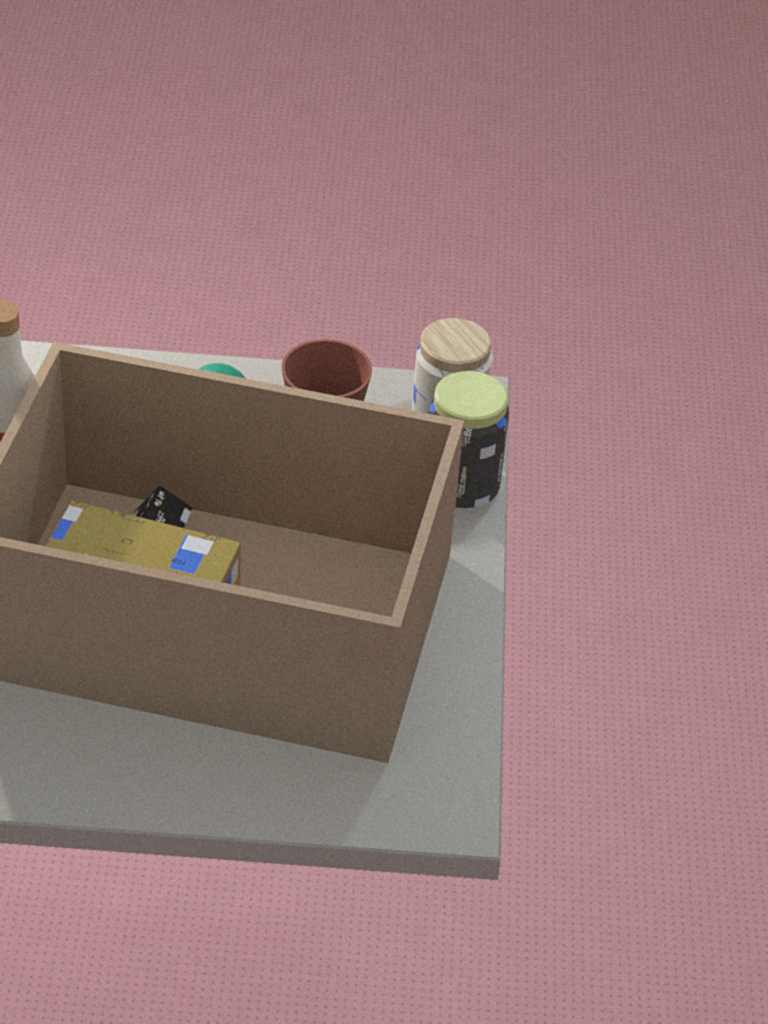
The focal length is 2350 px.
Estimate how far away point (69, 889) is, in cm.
285.7
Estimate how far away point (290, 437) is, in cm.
212.8
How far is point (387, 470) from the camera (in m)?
2.13
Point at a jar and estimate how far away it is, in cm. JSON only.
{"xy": [479, 432], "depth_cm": 217.4}
